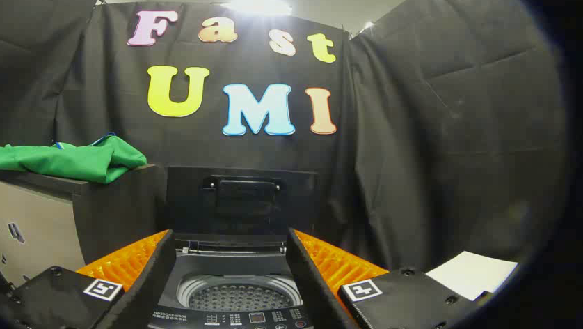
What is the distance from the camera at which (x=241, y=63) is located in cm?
104.5

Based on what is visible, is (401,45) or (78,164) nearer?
(78,164)

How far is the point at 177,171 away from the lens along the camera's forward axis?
444 mm

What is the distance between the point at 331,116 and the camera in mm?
1235

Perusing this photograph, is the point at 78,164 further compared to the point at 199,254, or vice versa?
the point at 199,254

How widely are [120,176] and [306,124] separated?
1007mm

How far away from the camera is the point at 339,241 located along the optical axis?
4.244 ft

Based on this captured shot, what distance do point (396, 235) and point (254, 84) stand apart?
1.102 meters

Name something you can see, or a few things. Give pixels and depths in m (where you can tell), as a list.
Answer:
- pale cabinet (22, 219)
- control panel (252, 321)
- perforated drum (238, 296): 0.352 m
- white sheet (471, 274)
- green garment (65, 159): 0.149 m

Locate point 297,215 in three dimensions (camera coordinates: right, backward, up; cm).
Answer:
(1.9, -54.0, -14.3)

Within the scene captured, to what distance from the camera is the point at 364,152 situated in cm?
113.3

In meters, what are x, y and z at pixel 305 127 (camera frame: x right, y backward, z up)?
(0.075, -1.167, 0.220)

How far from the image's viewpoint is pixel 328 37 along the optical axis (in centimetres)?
123.8

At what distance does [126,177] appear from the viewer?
0.278m

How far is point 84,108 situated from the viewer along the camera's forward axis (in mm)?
661

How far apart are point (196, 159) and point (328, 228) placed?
0.864 metres

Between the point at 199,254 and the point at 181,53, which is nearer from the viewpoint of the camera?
the point at 199,254

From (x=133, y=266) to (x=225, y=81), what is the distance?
3.661ft
